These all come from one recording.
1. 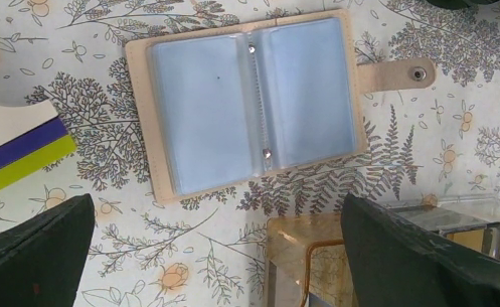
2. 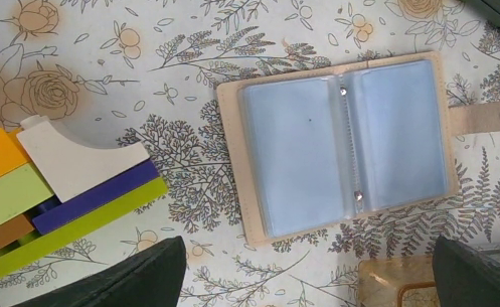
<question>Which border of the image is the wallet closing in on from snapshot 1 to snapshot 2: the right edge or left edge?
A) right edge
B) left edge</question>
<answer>A</answer>
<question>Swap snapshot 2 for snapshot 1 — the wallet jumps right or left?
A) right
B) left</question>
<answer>B</answer>
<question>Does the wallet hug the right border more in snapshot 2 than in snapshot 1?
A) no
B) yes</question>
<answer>B</answer>
